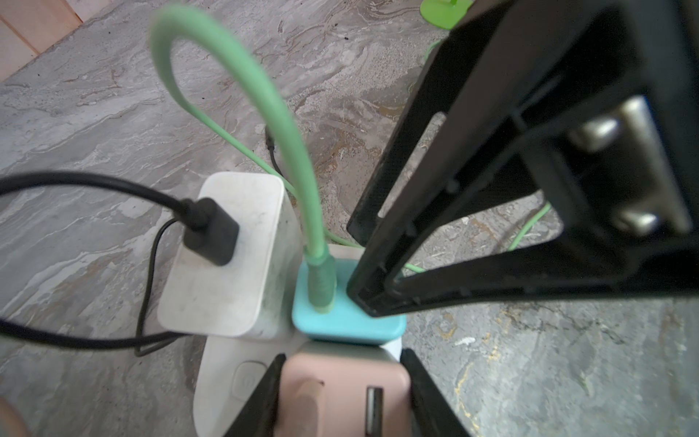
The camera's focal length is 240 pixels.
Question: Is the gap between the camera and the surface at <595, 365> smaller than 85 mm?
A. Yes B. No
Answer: B. No

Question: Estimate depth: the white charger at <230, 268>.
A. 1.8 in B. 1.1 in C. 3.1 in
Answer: C. 3.1 in

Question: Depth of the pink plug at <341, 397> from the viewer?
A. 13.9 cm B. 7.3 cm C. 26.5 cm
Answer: B. 7.3 cm

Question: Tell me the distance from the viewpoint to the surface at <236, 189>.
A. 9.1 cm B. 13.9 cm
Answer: A. 9.1 cm

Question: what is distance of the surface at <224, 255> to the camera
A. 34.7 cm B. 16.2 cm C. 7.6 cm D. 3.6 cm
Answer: C. 7.6 cm

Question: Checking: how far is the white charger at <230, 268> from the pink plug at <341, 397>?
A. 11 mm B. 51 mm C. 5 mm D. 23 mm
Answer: B. 51 mm

